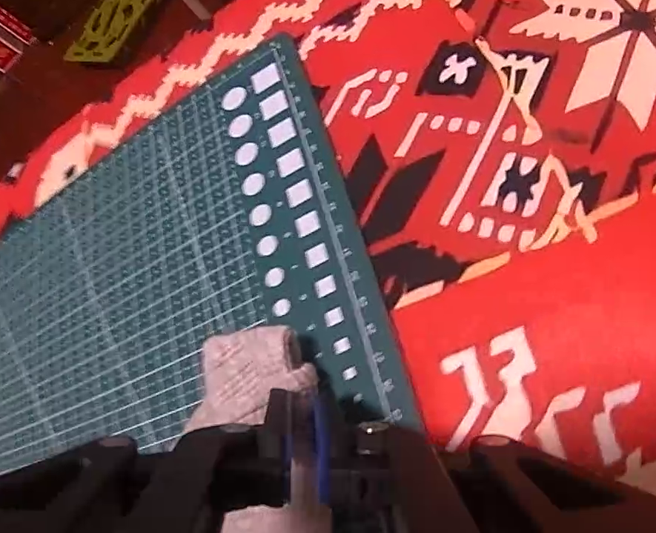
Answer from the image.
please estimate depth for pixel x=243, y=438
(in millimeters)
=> Depth: 94 millimeters.
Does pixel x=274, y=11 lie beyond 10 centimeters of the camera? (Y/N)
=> Y.
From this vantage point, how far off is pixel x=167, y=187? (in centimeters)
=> It's 25.9 centimeters away.
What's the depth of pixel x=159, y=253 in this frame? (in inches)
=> Maybe 9.6 inches.
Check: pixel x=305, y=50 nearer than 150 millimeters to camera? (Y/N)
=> N.
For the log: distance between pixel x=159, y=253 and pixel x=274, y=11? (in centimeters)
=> The distance is about 14.1 centimeters.
